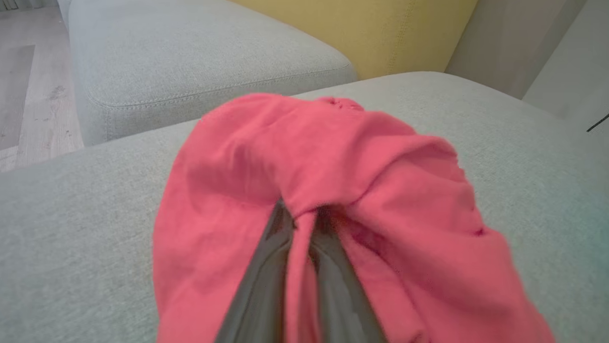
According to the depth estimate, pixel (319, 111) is 9.6cm from the camera.
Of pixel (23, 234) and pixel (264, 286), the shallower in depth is pixel (264, 286).
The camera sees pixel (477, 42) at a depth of 67.8cm.
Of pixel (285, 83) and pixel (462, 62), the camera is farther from pixel (462, 62).
